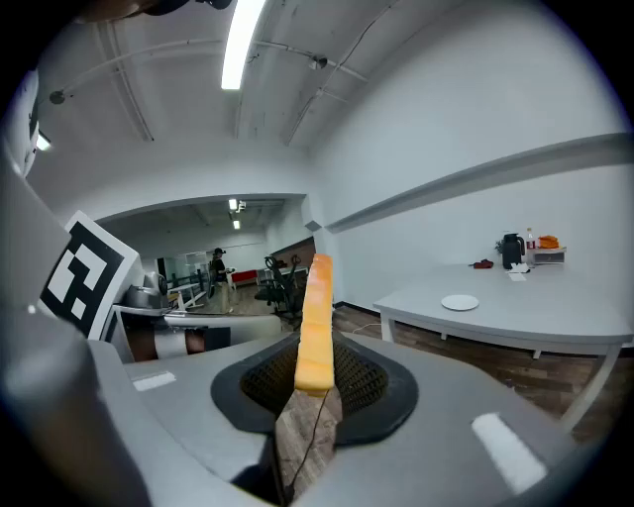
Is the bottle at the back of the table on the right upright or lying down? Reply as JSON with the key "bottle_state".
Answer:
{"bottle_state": "upright"}
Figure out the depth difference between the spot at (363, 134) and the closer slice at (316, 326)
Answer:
That's about 1.29 m.
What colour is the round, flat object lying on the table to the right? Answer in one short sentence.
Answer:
It is white.
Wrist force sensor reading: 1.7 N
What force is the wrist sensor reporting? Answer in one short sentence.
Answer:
The wrist force sensor reports 1.7 N.
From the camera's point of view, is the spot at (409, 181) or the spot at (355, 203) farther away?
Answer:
Farther: the spot at (355, 203)
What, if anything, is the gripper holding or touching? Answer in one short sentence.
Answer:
I can't tell for sure whether the gripper is holding or touching anything.
